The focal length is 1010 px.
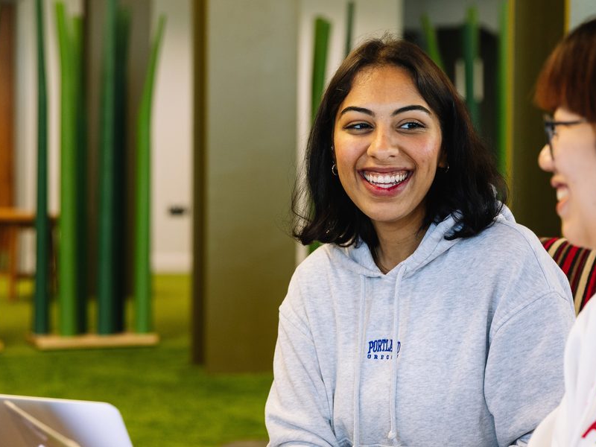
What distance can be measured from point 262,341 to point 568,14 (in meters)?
2.53

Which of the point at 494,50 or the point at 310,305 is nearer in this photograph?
the point at 310,305

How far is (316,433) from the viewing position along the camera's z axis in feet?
5.05

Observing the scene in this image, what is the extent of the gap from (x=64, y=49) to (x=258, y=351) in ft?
5.44

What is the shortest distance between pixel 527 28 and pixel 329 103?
1.23 m

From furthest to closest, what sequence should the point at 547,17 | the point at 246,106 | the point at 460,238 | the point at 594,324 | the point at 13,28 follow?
the point at 13,28 > the point at 246,106 > the point at 547,17 > the point at 460,238 > the point at 594,324

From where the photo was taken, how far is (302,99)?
27.2ft

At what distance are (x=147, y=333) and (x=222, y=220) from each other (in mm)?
1084

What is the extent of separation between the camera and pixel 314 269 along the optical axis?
165cm

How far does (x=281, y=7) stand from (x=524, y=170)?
5.85ft

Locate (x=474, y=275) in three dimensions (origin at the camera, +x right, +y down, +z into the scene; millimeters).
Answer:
(265, 78, 1507)

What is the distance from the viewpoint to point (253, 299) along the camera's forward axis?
4.26 metres

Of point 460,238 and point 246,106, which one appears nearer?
point 460,238

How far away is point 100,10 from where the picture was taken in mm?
6936

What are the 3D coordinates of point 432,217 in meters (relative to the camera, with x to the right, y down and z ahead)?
(0.22, -0.01, 1.61)

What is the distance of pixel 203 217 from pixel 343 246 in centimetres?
264

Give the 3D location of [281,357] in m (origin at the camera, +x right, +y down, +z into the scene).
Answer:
(-0.03, 0.21, 1.61)

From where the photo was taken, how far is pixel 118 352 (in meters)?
4.85

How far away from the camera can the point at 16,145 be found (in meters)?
9.04

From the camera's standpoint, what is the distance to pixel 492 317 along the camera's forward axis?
1.47 meters

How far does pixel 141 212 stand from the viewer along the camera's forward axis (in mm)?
4822

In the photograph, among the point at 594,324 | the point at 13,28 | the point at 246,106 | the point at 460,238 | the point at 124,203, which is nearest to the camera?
the point at 594,324

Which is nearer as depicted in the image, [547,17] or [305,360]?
[305,360]
